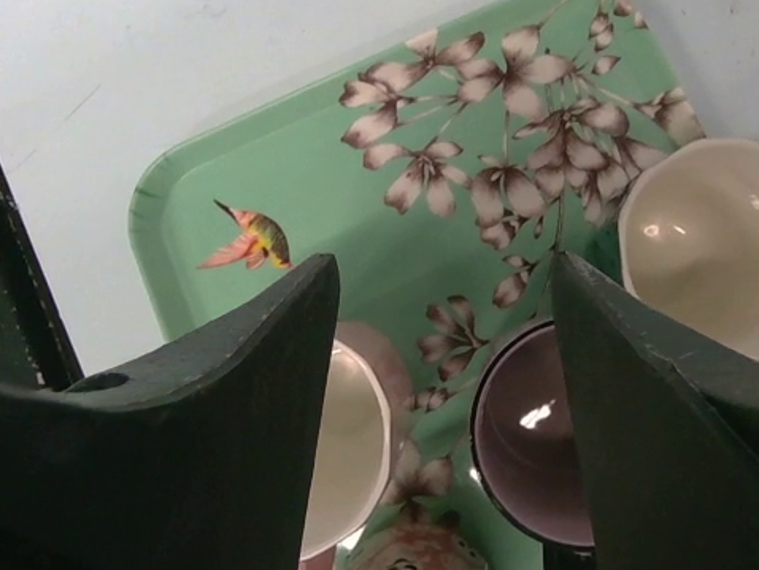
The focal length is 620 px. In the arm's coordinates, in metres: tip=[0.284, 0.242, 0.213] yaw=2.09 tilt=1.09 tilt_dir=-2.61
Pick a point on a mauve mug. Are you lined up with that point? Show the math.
Mauve mug: at (531, 440)
Where the gripper would land, going straight down: (458, 299)
Offset right in the picture ≈ 0.036 m
Offset up in the picture ≈ -0.070 m
Picture right, in the arm's axes = (cos(yaw), sin(yaw)) = (cos(2.09), sin(2.09)) = (-0.496, 0.868)
Picture up, in the arm's axes = (-sin(yaw), cos(yaw)) = (-0.868, -0.496)
Move = offset right · picture right + offset up · picture up = 0.036 · (-0.496, 0.868) + (-0.070) · (-0.868, -0.496) = (0.043, 0.066) m
Target = tip + move = (0.284, 0.242) + (0.043, 0.066) = (0.327, 0.308) m
Distance to move = √(0.043² + 0.066²) = 0.079 m
Lined up (within 0.02 m)? 0.079 ≥ 0.02, so no
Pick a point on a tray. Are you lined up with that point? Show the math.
Tray: at (481, 146)
Where the gripper would land, going straight down: (458, 299)
Offset right in the picture ≈ 0.015 m
Offset up in the picture ≈ 0.085 m
Picture right, in the arm's axes = (cos(yaw), sin(yaw)) = (cos(2.09), sin(2.09)) = (-0.496, 0.868)
Picture up, in the arm's axes = (-sin(yaw), cos(yaw)) = (-0.868, -0.496)
Move = offset right · picture right + offset up · picture up = 0.015 · (-0.496, 0.868) + 0.085 · (-0.868, -0.496) = (-0.081, -0.029) m
Target = tip + move = (0.284, 0.242) + (-0.081, -0.029) = (0.203, 0.213) m
Distance to move = √((-0.081)² + (-0.029)²) = 0.086 m
Lined up (within 0.02 m)? 0.086 ≥ 0.02, so no
